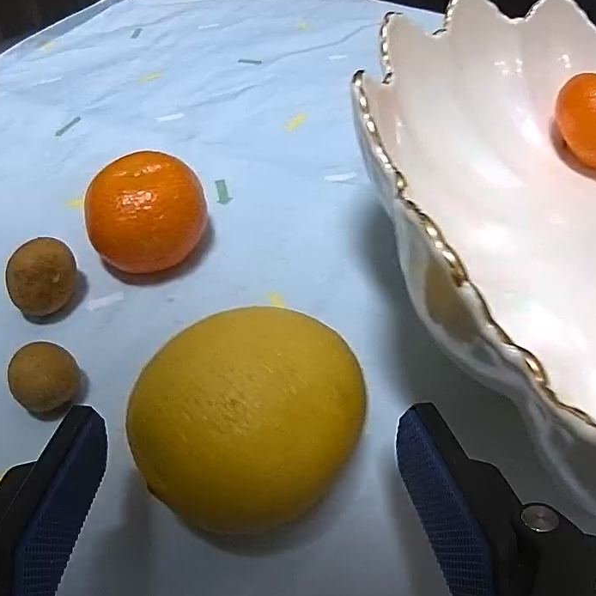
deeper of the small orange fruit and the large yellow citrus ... The small orange fruit.
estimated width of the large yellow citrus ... 5 cm.
